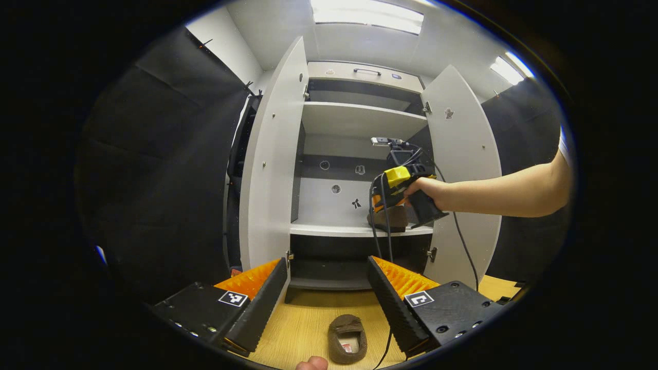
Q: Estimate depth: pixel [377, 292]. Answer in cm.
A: 10.1 cm
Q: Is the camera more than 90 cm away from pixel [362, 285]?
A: No
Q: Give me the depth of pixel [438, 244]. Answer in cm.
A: 38.2 cm
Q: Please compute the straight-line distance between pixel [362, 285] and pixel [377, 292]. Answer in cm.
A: 38.5 cm
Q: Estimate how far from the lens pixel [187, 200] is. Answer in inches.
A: 24.2 in
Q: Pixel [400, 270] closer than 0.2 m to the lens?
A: Yes
